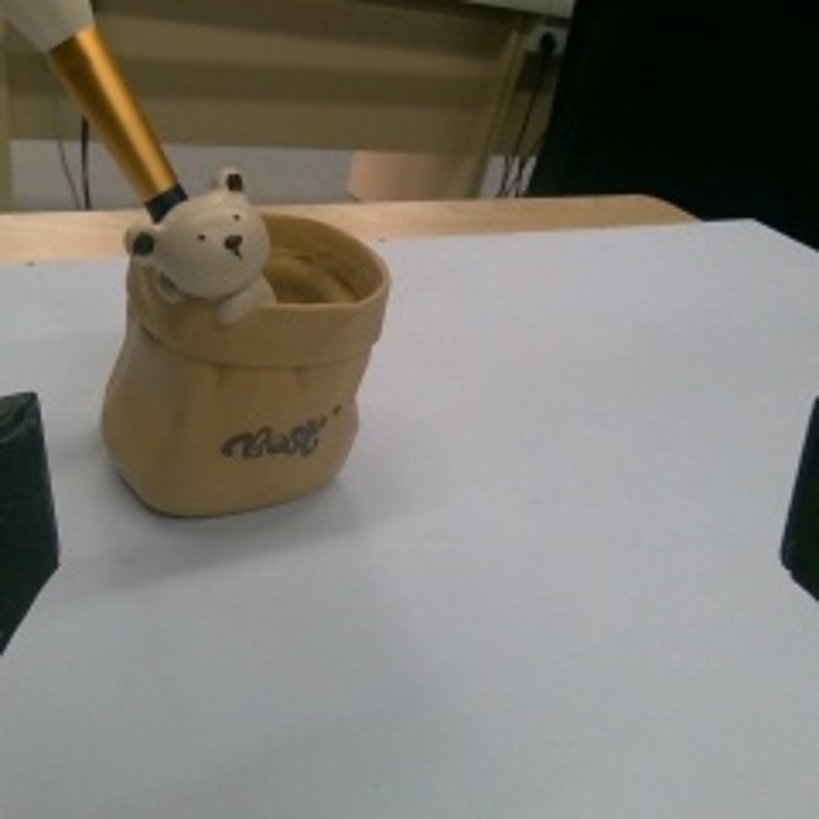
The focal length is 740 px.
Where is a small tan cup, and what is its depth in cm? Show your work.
Position in the image: (226, 418)
Edge pixels: (125, 345), (356, 388)
Apparent span = sqrt((356 - 125)^2 + (388 - 345)^2) = 235 px
Real span: about 7.1 cm
Distance = focal length * real span / apparent span = 740 * 7.1 / 235 = 22.4 cm
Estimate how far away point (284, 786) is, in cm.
17.7
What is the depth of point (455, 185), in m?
2.037
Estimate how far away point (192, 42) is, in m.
1.486
